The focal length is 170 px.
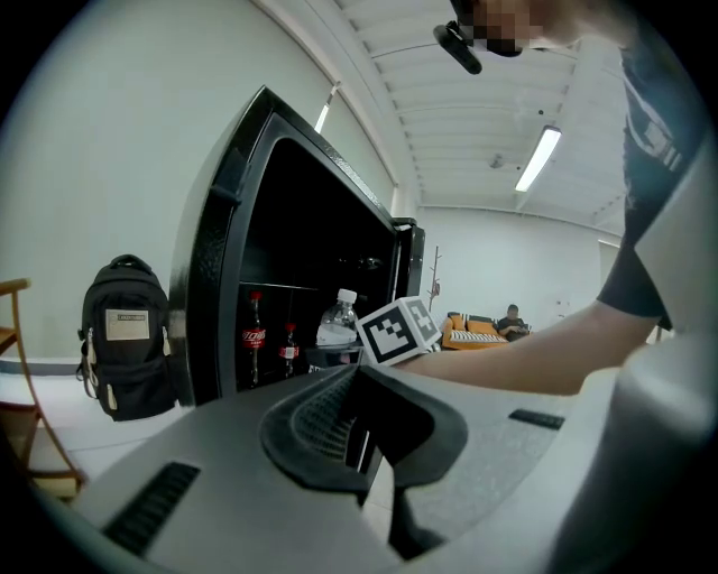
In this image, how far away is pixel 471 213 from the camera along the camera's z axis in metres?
2.845

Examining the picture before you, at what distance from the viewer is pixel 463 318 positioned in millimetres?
2776

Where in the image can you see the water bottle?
(338, 323)

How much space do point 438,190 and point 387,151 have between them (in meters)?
1.566

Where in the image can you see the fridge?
[281, 258]

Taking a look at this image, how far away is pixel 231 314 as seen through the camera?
4.11 inches

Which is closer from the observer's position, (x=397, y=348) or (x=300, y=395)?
(x=300, y=395)

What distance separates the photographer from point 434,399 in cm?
6.3

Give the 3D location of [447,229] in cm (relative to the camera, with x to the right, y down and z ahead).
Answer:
(175.1, -109.1, 303.0)

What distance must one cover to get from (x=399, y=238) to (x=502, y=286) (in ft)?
11.034

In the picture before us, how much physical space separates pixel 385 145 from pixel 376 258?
2175 millimetres

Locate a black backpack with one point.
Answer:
(128,336)

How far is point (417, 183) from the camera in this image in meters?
2.806

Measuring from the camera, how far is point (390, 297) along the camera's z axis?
1.294 feet

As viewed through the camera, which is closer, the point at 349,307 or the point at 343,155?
the point at 349,307

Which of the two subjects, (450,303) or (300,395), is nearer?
(300,395)

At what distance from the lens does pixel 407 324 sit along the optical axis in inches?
6.88

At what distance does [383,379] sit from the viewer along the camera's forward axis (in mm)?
87

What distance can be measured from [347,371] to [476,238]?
3648 mm

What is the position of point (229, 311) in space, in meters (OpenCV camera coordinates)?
(-0.092, 0.019, 0.102)
